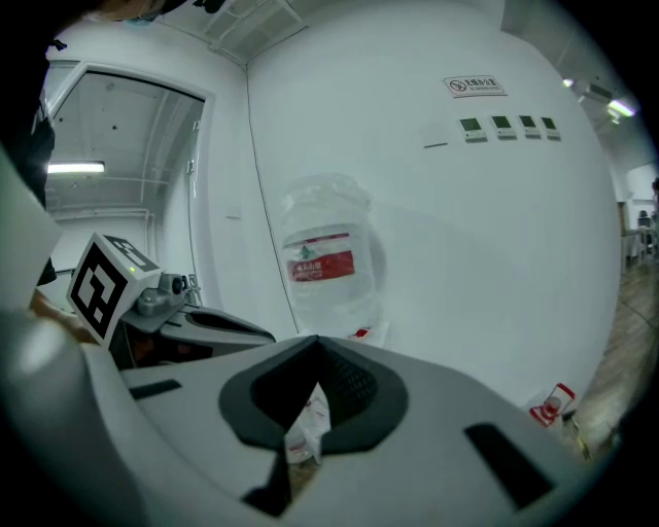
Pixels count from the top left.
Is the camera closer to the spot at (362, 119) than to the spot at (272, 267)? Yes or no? yes
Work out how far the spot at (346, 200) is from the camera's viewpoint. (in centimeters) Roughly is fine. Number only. 33
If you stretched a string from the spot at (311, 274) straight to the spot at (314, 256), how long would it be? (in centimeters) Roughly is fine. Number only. 4
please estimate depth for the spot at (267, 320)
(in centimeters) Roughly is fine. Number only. 84
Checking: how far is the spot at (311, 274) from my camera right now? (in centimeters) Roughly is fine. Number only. 37
